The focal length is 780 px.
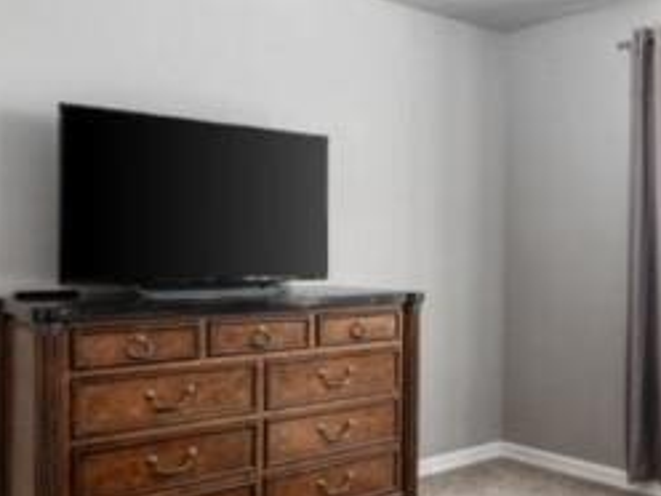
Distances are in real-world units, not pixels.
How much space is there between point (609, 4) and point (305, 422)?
2.61 metres

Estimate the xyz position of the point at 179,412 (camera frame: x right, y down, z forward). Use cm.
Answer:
(-49, 57, 289)

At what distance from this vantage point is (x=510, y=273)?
4.53 metres

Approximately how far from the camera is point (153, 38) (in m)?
3.48

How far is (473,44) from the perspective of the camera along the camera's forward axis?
14.7 ft

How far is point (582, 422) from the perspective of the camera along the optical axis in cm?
405

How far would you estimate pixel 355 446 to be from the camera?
3.33 metres

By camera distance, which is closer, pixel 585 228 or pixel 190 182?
pixel 190 182

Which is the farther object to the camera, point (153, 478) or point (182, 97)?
point (182, 97)

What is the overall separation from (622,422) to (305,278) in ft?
5.83

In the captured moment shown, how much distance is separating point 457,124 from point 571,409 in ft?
5.67

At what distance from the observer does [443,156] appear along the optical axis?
4.38 m

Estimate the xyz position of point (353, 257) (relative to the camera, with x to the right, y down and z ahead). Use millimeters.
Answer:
(143, 48, 4078)

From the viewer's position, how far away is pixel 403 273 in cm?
424

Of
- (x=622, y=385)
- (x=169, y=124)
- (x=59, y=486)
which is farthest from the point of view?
(x=622, y=385)

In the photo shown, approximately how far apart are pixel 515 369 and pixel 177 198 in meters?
2.27

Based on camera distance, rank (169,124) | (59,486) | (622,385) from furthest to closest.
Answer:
1. (622,385)
2. (169,124)
3. (59,486)

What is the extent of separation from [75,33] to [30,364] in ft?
4.33

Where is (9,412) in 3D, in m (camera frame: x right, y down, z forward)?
(-1.08, 0.58, 3.06)

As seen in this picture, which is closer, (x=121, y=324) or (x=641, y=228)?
(x=121, y=324)

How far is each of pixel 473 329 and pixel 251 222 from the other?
1.66 metres

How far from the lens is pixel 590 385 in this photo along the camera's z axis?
4.01 meters

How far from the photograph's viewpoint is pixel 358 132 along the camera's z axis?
4.08 meters
